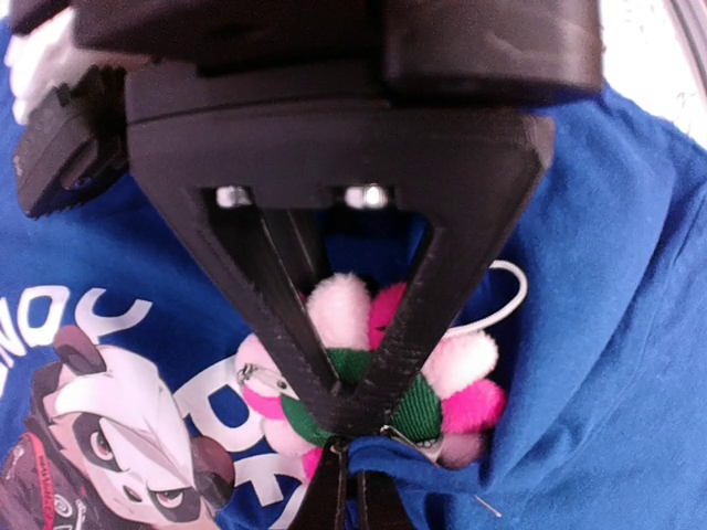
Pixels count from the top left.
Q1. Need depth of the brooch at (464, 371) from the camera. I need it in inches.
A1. 3.1 in.

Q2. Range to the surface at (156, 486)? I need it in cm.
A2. 9.3 cm.

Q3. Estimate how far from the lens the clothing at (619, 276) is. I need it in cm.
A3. 8.8 cm.

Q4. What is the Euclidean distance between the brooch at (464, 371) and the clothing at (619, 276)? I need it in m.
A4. 0.055 m.

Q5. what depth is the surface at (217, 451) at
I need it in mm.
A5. 99 mm.

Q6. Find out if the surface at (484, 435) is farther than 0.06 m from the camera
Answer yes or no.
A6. Yes.

